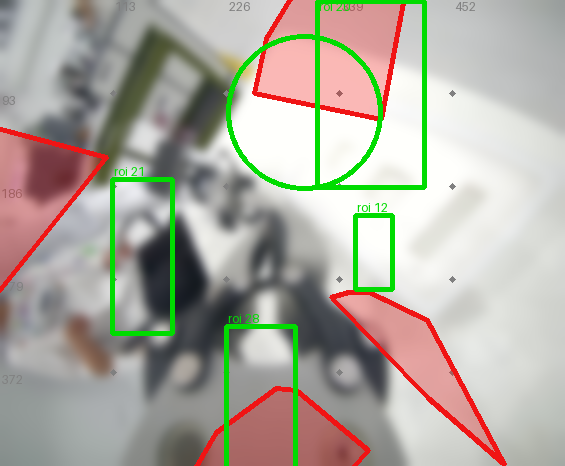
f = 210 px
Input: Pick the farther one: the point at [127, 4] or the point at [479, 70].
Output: the point at [127, 4]
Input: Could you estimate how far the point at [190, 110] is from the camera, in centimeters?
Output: 119.7 centimeters
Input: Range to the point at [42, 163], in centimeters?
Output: 389.7 centimeters
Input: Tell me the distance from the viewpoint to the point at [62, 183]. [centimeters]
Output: 421.5 centimeters
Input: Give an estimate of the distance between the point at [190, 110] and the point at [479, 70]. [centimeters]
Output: 136.2 centimeters
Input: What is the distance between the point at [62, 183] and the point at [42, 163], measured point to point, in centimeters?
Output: 50.0 centimeters
